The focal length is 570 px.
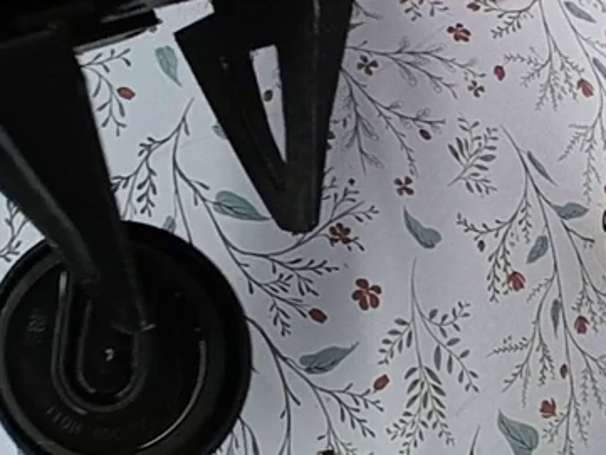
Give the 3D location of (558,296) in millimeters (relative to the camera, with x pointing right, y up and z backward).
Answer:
(156, -43, -325)

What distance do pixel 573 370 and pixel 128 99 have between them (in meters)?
0.310

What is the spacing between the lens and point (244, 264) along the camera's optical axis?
0.301 m

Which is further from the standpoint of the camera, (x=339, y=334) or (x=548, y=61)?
(x=548, y=61)

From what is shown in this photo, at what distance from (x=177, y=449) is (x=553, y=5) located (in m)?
0.414

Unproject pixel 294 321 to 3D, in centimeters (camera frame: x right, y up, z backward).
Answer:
(-0.4, -4.9, -29.6)

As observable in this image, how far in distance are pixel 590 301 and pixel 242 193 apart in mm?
224

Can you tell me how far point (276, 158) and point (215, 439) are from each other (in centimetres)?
9.0

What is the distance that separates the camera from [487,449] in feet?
0.954

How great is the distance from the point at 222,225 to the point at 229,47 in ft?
0.485

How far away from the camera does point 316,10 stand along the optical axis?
142 millimetres

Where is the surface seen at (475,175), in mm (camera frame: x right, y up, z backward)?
(106, 31, -341)

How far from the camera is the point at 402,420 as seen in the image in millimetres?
289

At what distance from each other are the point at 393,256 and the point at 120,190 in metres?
0.155

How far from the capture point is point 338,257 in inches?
12.21

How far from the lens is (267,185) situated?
181 millimetres

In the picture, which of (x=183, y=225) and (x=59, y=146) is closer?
(x=59, y=146)

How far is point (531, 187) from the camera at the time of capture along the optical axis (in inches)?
13.57

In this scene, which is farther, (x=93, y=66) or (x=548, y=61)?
(x=548, y=61)

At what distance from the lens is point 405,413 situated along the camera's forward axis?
0.290 m

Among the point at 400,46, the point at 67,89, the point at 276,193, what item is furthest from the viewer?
the point at 400,46

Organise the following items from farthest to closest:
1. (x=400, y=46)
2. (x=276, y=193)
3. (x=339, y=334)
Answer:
(x=400, y=46), (x=339, y=334), (x=276, y=193)

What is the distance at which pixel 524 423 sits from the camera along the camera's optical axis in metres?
0.298
